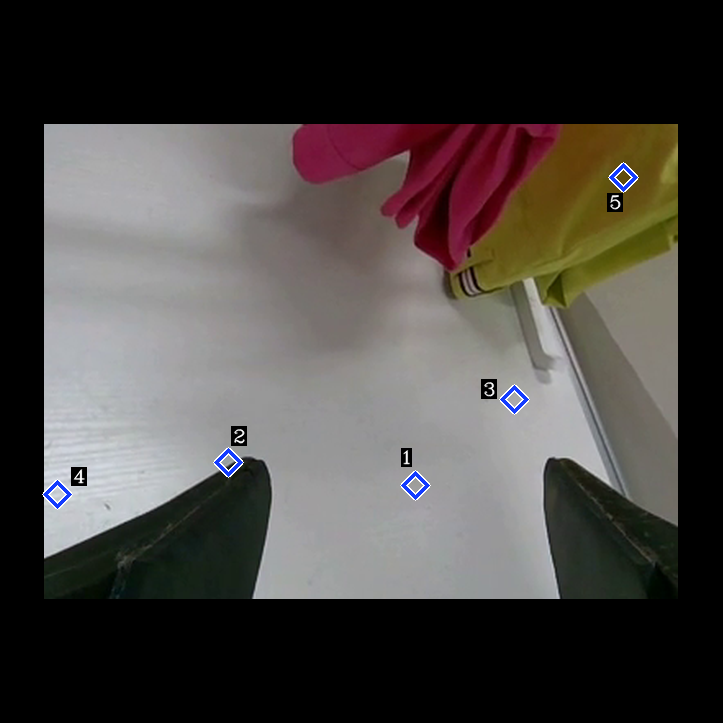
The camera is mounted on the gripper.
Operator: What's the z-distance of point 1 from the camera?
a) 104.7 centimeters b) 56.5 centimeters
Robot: b) 56.5 centimeters
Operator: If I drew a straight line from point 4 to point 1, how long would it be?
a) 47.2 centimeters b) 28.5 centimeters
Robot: b) 28.5 centimeters
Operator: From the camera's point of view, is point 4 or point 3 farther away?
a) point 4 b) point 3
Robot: b) point 3
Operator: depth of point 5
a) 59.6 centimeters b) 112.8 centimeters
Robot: a) 59.6 centimeters
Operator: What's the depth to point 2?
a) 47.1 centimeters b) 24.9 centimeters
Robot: a) 47.1 centimeters
